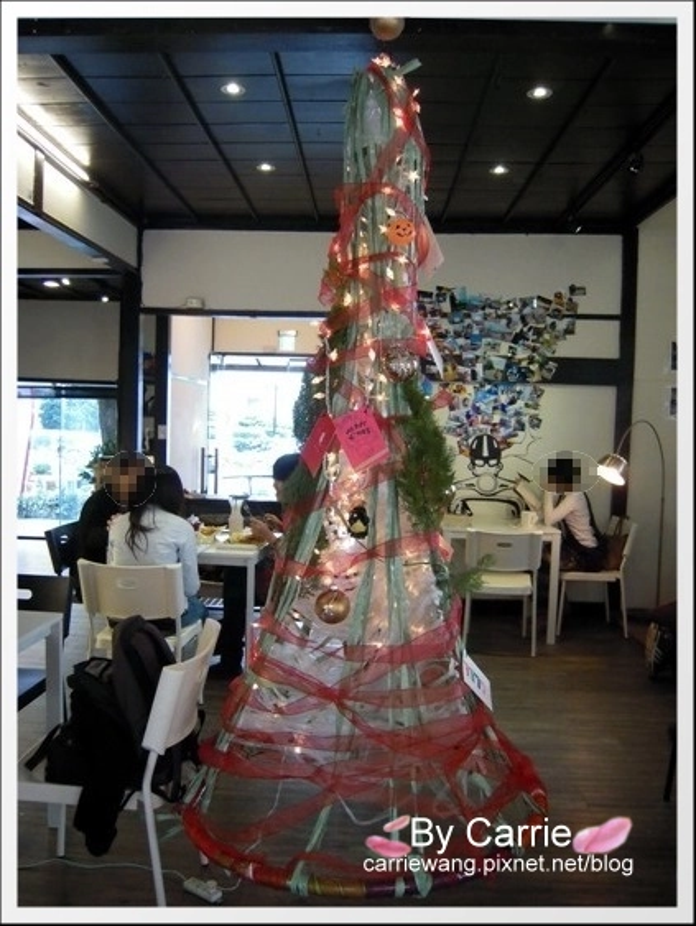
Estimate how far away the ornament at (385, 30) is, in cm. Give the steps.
Opposite edges: (369, 26), (404, 26)
Actual size: about 12.2 cm
Size in pixels = 404 - 369 = 35 px
Focal length: about 750 px
Depth = focal length * actual size / size in pixels = 750 * 12.2 / 35 = 261.4 cm
